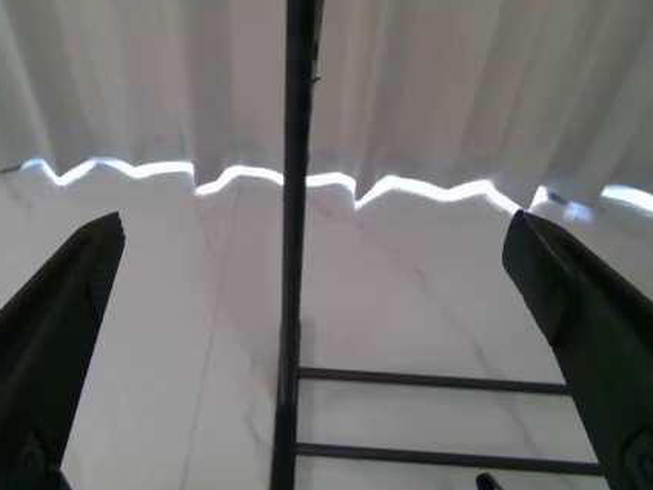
which of pixel (5, 50) and pixel (190, 387) does the camera see from farther away
Answer in a sentence. The more distant is pixel (5, 50).
Determine whether pixel (564, 461) or pixel (130, 179) is closer to the camera. Tell me briefly. Should be pixel (564, 461).
Distance from pixel (190, 387) to pixel (569, 122) (metres)? Tell me briefly. approx 1.028 metres
Between pixel (525, 5) and pixel (130, 179), what's the distance (metres)? Tell me briefly. Looks like 1.020 metres.
Is it more than 0.7 metres from the camera to pixel (30, 104)? yes
At what distance from the camera does pixel (525, 5) appear (metres)? Tell me briefly. Roughly 1.055 metres from the viewpoint.
How far away does pixel (569, 122) sit from the point where this was shot (metres)? Tell me briefly. Estimated at 1.203 metres.
